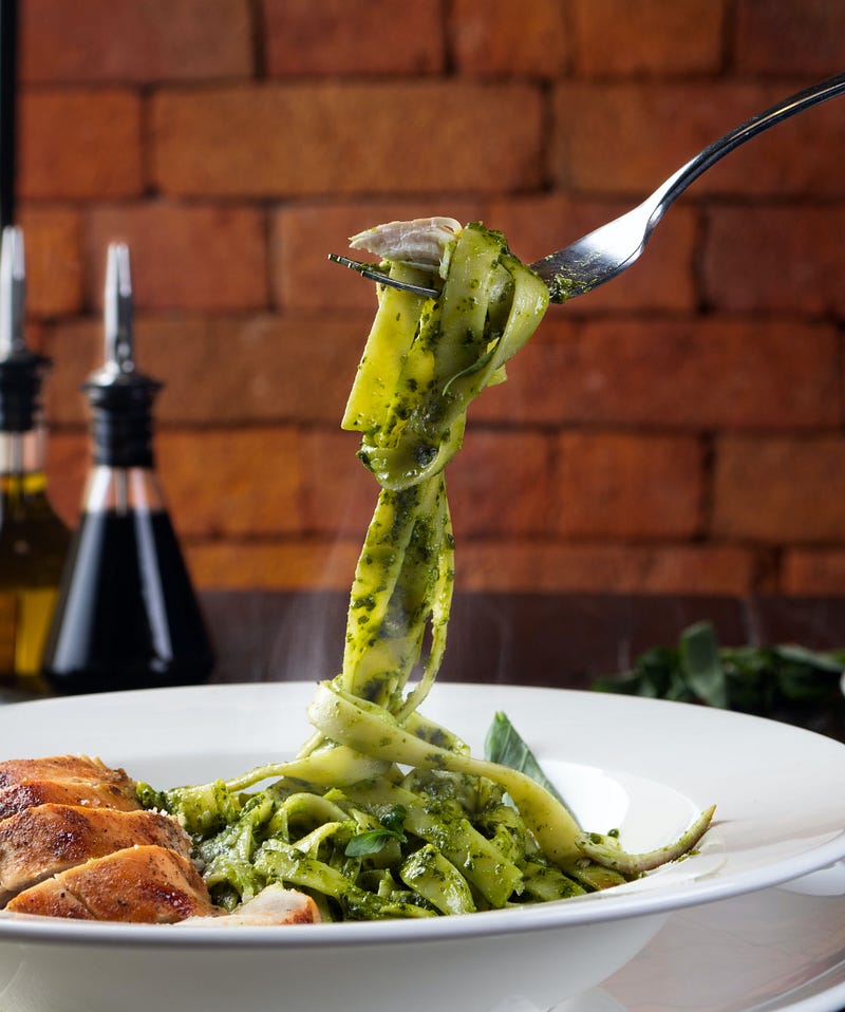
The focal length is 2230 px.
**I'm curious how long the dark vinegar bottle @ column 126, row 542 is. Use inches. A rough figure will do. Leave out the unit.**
7

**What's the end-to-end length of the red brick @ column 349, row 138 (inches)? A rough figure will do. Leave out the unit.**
9

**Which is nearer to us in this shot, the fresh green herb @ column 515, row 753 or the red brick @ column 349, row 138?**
fresh green herb

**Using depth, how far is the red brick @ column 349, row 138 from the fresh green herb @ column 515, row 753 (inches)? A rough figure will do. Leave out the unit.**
30

